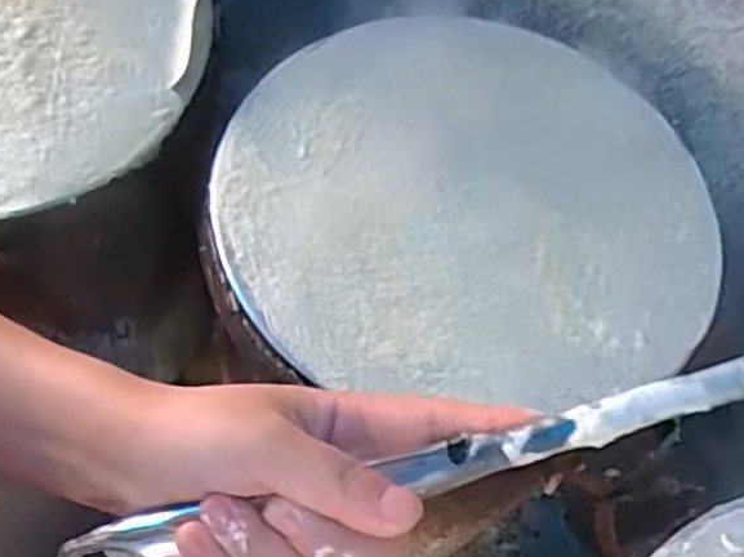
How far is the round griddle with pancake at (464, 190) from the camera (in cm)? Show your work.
Edge pixels: (207, 219), (718, 219)
Physical size ≈ 38.8 cm
Size in pixels = 718 − 207 = 511 px
Focal length ≈ 840 px
Distance from the camera = focal length × physical size / size in pixels = 840 × 38.8 / 511 = 63.8 cm
